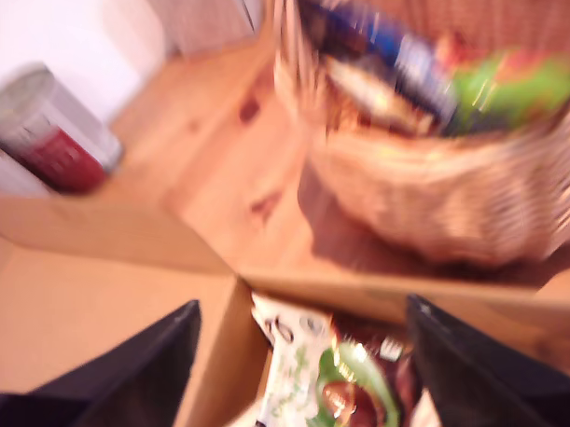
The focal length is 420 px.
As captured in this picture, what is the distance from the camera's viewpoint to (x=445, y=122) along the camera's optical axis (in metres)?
0.20

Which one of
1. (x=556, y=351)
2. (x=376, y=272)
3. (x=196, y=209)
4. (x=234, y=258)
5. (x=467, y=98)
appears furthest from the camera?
(x=196, y=209)

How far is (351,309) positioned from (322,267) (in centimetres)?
5.9

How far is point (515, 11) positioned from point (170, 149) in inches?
13.97

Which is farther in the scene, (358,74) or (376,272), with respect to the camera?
(376,272)

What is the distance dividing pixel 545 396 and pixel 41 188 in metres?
0.46

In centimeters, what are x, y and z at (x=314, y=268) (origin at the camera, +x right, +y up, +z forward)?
(2.3, -4.2, 32.1)

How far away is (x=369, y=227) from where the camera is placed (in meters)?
0.32

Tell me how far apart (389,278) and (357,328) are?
0.05 m

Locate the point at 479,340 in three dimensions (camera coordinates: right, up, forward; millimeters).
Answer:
(45, -30, 98)

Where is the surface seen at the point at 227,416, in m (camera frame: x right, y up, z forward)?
(-0.034, -0.118, 0.245)

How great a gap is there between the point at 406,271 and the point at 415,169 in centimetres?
10.8

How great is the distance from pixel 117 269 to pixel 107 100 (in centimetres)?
34.7

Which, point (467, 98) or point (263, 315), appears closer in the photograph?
point (467, 98)

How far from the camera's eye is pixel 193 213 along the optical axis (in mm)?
409

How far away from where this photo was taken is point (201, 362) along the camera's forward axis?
9.26 inches

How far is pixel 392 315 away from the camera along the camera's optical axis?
257mm

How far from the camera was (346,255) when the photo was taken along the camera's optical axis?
1.043 ft

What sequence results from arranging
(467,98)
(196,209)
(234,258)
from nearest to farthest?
(467,98)
(234,258)
(196,209)

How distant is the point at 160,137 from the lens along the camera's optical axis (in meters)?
0.51

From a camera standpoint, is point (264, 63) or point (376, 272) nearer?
point (376, 272)

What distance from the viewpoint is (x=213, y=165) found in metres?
0.44

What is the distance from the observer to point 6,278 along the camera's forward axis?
0.32 m
